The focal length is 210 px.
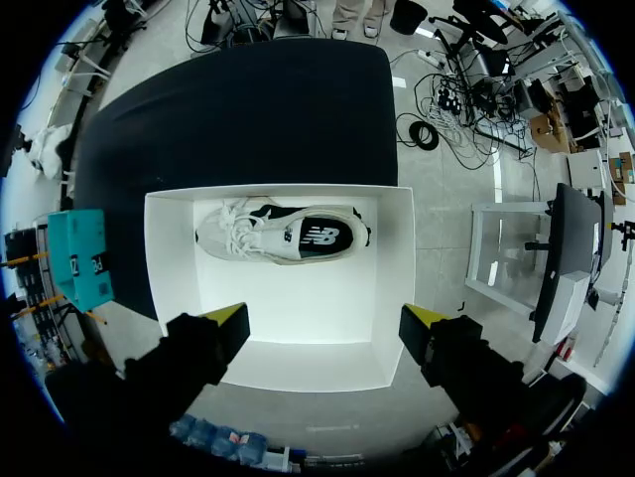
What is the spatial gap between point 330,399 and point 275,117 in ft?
5.844

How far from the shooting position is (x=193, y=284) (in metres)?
0.364

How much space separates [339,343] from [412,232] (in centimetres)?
28.6

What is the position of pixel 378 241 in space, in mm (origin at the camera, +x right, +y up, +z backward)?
(102, -14, -366)

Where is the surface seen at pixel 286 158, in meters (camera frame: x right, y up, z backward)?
(-0.065, 0.139, -0.363)

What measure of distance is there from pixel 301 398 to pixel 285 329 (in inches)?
55.53

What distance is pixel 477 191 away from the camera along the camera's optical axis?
1.130m

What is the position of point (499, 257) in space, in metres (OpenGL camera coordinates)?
(1.328, -0.176, -1.137)

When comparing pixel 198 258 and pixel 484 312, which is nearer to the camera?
pixel 198 258

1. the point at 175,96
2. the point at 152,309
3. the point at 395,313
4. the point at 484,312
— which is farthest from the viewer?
the point at 484,312

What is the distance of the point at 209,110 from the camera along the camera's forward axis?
0.349 meters

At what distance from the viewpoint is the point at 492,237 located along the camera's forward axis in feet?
3.722

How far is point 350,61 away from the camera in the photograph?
0.342 meters

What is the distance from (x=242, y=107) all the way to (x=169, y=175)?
21.9 cm

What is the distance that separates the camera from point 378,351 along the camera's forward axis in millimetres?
341

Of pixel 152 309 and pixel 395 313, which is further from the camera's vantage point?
pixel 152 309

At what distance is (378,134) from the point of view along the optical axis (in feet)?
1.178

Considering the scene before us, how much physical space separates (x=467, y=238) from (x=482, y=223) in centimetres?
15.6

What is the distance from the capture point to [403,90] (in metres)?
1.068

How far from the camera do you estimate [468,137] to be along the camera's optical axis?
3.589ft

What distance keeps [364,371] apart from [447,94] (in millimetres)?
1653

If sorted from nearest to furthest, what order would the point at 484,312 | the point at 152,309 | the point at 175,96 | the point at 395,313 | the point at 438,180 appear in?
the point at 395,313, the point at 175,96, the point at 152,309, the point at 438,180, the point at 484,312
